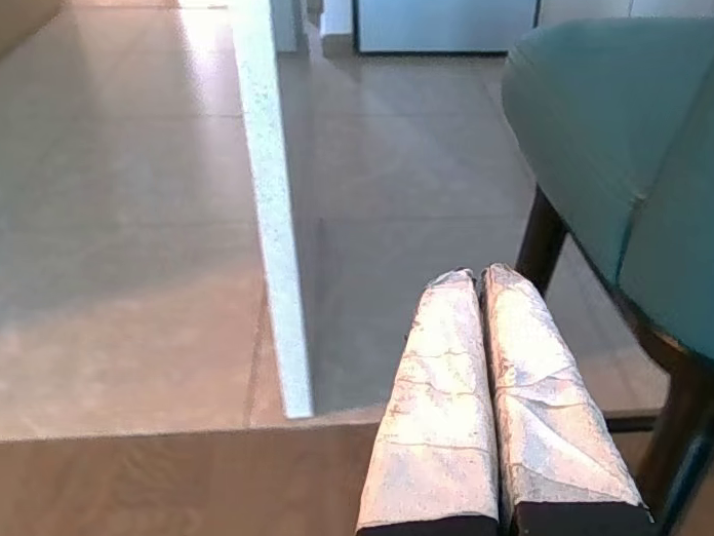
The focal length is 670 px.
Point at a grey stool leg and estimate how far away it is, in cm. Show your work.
Pixel: (696, 421)
Endpoints: (652, 444), (707, 473)
Size in pixels = sqrt((707 - 652)^2 + (473 - 444)^2) = 62 px
Actual size: about 3.7 cm
Distance = focal length * actual size / size in pixels = 670 * 3.7 / 62 = 40.0 cm
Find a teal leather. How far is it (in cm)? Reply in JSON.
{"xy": [604, 74], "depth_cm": 47.2}
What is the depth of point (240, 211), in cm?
151.3
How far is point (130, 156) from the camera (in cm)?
170.8
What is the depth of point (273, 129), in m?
0.735
